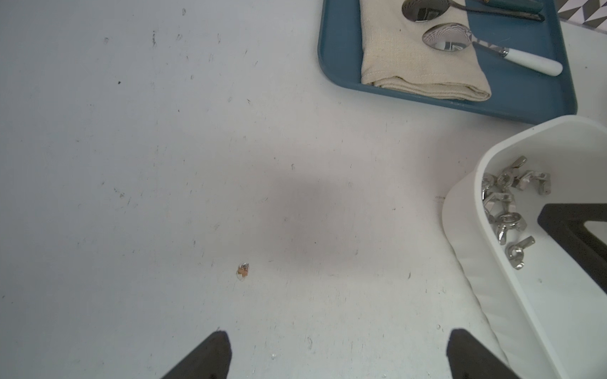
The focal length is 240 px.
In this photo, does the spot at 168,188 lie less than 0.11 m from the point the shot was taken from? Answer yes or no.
No.
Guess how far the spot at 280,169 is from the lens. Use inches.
9.0 in.
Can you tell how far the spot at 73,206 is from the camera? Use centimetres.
20.6 cm.
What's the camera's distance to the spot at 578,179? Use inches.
8.7 in.
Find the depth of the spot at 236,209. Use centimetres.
21.5 cm.
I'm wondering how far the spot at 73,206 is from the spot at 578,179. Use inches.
18.3 in.
